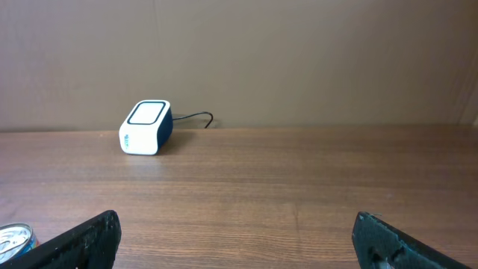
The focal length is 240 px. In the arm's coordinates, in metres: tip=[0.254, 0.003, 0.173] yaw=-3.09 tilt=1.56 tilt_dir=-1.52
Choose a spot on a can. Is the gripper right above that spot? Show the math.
Can: at (19, 241)
Going straight down, the gripper lands: below the picture
Gap right in the picture: about -0.267 m
Gap up in the picture: about 0.134 m
Picture right, in the arm's axes = (cos(yaw), sin(yaw)) = (cos(-3.09), sin(-3.09)) = (-0.999, -0.052)
Picture up, in the arm's axes = (-sin(yaw), cos(yaw)) = (0.052, -0.999)
Move = gap right * picture right + gap up * picture up = -0.267 * (-0.999, -0.052) + 0.134 * (0.052, -0.999) = (0.274, -0.120) m
New position = tip + move = (0.254, 0.003) + (0.274, -0.120) = (0.528, -0.117) m
Length of the move = sqrt(0.274^2 + (-0.120)^2) = 0.299 m
Lined up (within 0.02 m)? 0.299 >= 0.02, so no
